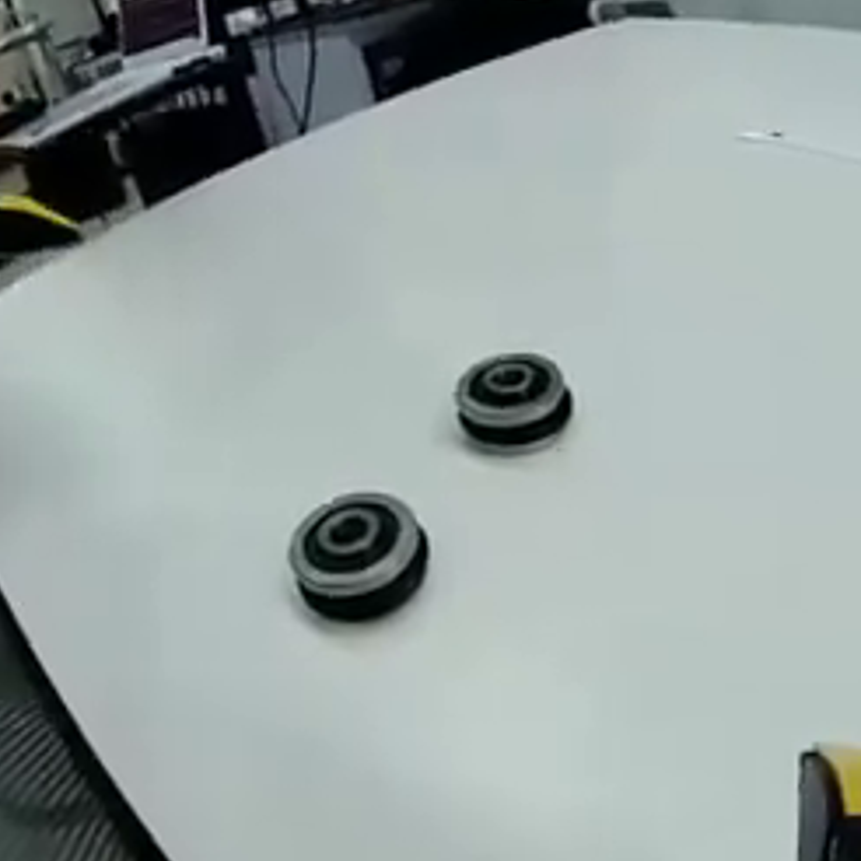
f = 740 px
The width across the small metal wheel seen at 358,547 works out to 4.4 cm.
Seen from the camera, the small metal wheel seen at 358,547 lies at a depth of 22.5 cm.
